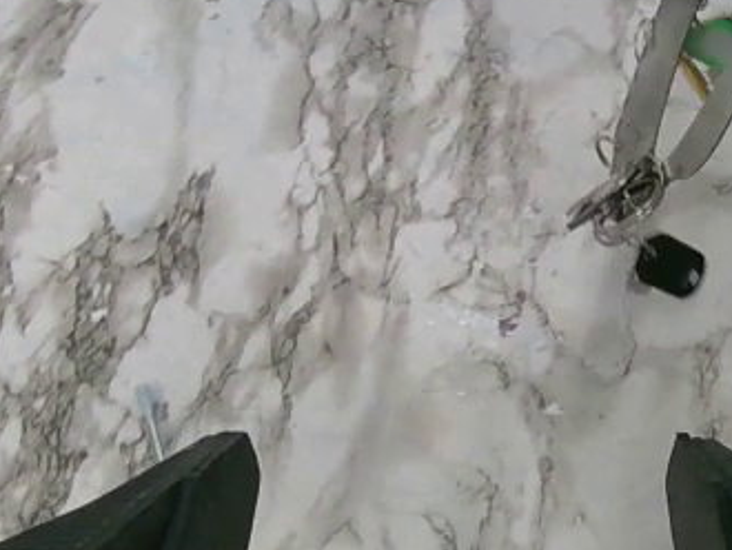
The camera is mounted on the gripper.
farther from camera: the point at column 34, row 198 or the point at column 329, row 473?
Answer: the point at column 34, row 198
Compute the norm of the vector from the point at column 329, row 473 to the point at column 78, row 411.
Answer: 0.122 m
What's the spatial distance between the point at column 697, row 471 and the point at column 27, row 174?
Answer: 0.421 m
